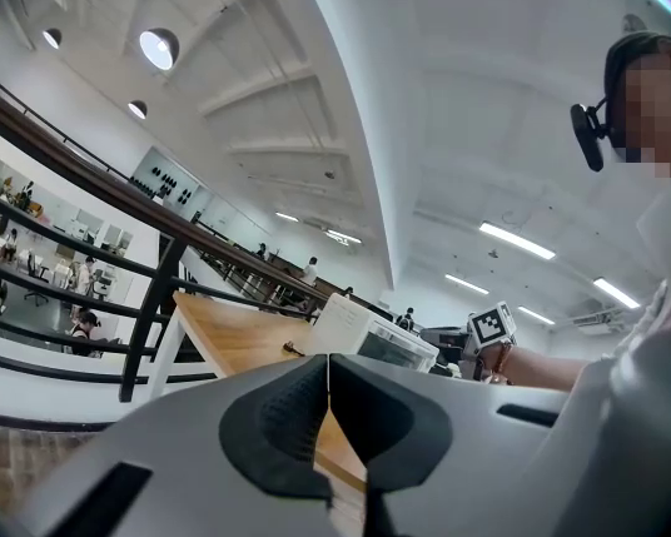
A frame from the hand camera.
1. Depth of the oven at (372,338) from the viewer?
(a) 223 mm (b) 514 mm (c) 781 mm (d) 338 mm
(b)
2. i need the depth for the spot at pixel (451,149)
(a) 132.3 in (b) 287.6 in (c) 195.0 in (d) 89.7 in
(d)
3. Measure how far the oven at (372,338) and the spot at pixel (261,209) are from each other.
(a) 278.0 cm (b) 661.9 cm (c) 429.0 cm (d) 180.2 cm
(b)
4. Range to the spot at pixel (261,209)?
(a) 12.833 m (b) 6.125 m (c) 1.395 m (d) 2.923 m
(b)
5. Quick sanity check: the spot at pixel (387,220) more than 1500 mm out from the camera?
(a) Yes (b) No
(a)
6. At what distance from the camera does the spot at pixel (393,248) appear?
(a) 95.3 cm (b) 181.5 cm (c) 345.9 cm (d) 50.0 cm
(c)
